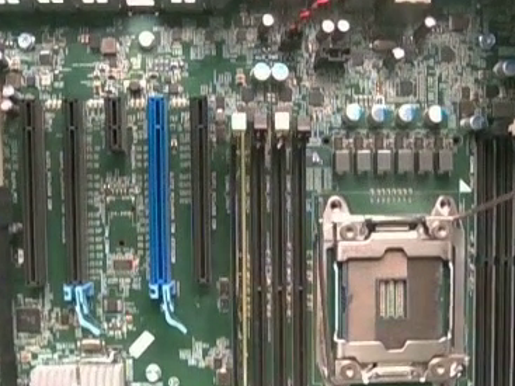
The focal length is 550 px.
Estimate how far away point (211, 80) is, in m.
0.27
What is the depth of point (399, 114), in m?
0.27
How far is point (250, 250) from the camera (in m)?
0.28
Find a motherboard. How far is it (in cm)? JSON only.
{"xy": [244, 185], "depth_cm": 27.0}
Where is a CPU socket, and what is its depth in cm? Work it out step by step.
Position in the image: (390, 280)
Edge pixels: (392, 216), (392, 382)
Size in pixels = 382 - 216 = 166 px
Real size ~ 8.4 cm
Depth = focal length * real size / size in pixels = 550 * 8.4 / 166 = 27.8 cm
